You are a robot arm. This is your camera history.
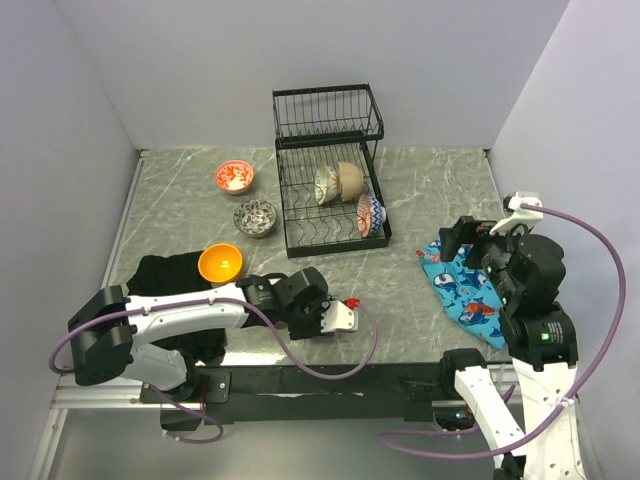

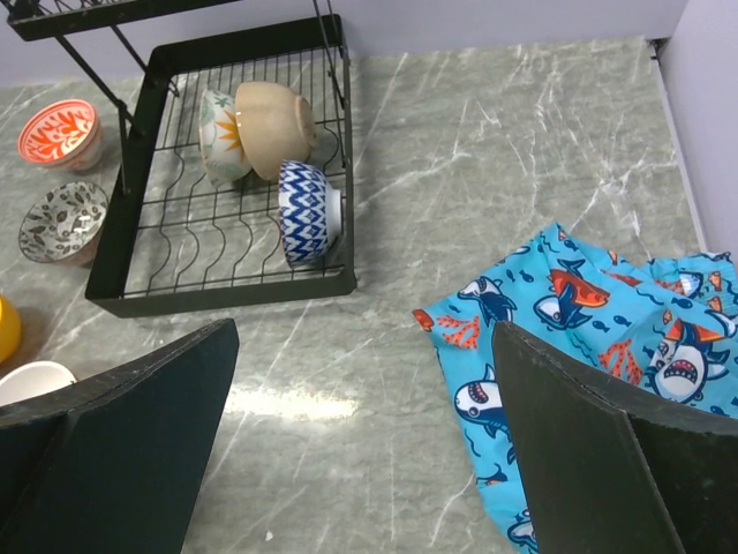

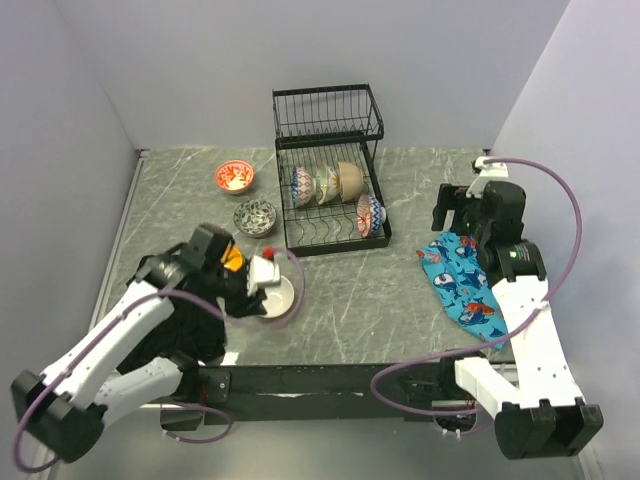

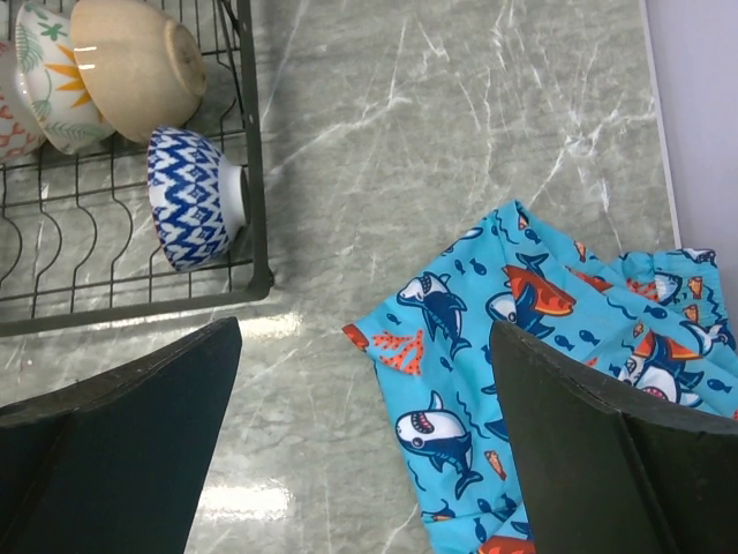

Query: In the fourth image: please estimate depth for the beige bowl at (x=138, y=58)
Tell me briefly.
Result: Somewhere near 13.6 inches.
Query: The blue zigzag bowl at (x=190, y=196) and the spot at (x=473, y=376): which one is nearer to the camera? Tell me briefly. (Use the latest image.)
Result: Going with the blue zigzag bowl at (x=190, y=196).
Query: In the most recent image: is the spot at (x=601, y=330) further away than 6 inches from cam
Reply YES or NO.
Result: YES.
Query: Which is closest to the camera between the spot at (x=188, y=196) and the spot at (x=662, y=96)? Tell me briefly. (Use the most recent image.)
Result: the spot at (x=188, y=196)
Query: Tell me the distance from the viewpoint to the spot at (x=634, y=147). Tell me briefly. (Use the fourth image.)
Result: Roughly 16.8 inches from the viewpoint.
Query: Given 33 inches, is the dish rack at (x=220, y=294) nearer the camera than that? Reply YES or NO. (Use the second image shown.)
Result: YES.
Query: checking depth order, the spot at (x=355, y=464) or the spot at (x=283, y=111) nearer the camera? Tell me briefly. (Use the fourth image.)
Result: The spot at (x=355, y=464) sits closer.
